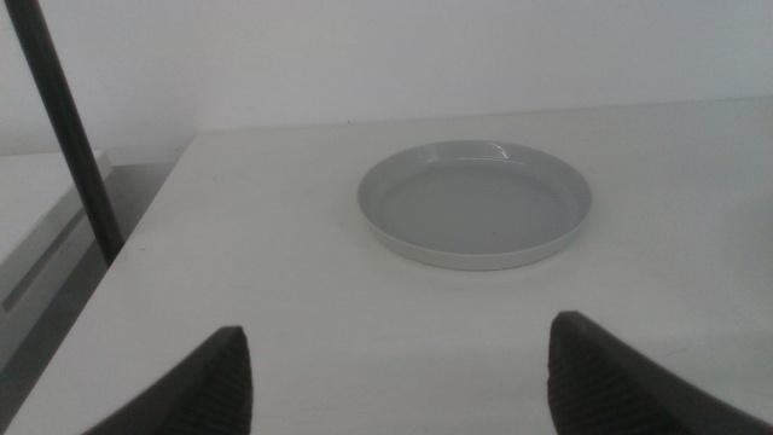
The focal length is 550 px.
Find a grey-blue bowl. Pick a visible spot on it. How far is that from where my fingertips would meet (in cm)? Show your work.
Where the fingertips would meet: at (404, 360), depth ≈ 11.9 cm
Grey-blue bowl: at (475, 201), depth ≈ 46.7 cm
Forward = object depth - fingertip depth = 46.7 - 11.9 = 34.8 cm
Right of the fingertips ≈ 7.2 cm
Down from the fingertips ≈ -4.5 cm
Distance = √(forward² + right² + down²) = √(34.8² + 7.2² + (-4.5)²) = 35.8 cm
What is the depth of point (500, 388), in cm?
29.8
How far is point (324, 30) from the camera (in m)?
0.577
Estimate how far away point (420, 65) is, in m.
0.597
